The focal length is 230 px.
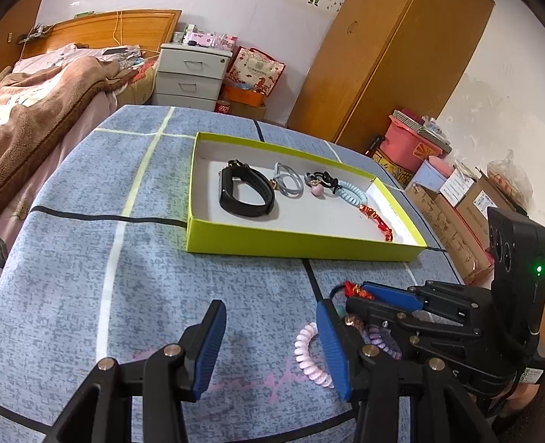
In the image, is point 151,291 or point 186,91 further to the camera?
point 186,91

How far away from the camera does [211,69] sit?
1051mm

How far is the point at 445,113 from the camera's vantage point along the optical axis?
0.988 meters

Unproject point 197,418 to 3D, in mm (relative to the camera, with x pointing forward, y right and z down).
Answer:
(85, -40, 102)

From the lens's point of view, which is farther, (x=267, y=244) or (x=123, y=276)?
(x=267, y=244)

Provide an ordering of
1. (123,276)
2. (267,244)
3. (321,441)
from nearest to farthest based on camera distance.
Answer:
(321,441) < (123,276) < (267,244)

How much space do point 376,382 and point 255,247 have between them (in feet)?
0.432

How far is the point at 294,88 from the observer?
1640 millimetres

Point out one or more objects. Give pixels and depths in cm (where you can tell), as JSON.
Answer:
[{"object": "table stand white drawers", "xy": [190, 75], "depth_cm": 104.5}, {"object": "pink coil tie", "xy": [307, 359]}, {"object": "pink bin", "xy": [409, 143], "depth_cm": 96.0}, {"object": "yellow-green tray", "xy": [292, 245], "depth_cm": 18.2}, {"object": "wooden wardrobe", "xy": [380, 60], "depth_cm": 82.3}]

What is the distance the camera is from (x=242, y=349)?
5.00 inches

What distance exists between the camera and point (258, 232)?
16.3 centimetres

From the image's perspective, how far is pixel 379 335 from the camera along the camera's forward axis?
0.165m

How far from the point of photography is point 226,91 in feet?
4.497

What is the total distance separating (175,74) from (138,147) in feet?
3.688

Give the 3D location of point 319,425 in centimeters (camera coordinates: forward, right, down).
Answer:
(9.9, 3.0, 12.2)

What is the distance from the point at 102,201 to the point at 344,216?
26.4cm

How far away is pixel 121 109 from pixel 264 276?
35.9 centimetres

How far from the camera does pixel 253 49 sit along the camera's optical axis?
133.0 cm
